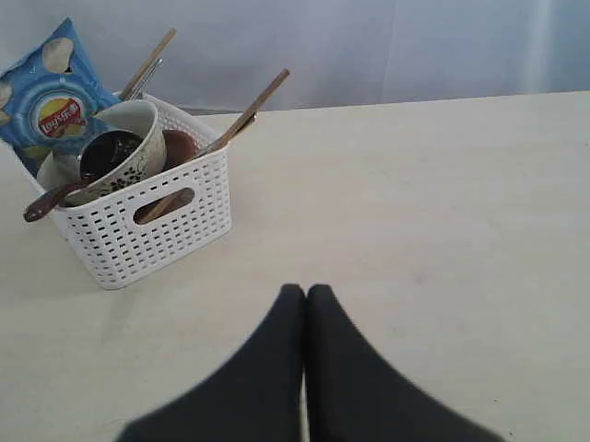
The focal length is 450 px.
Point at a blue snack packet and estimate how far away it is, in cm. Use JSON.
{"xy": [52, 89], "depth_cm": 43.4}
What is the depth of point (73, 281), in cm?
38.0
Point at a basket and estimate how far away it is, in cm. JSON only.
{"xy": [120, 250], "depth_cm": 36.4}
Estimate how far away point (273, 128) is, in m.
0.601
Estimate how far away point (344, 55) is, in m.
0.867
